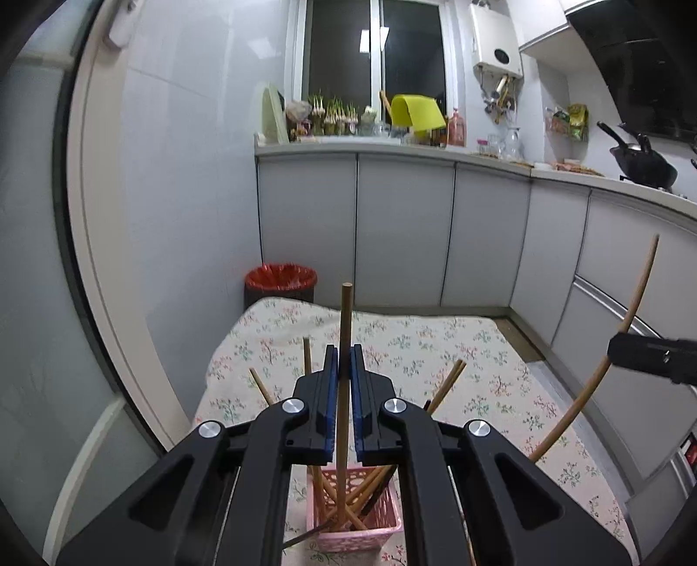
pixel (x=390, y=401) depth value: 3.1 in
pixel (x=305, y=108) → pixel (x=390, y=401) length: 63.8 in
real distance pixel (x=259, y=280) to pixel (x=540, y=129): 65.9 in
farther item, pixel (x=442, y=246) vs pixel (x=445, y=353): pixel (x=442, y=246)
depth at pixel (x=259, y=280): 37.4 in
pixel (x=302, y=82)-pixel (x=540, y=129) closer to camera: pixel (x=540, y=129)
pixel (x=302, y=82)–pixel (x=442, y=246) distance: 52.5 in
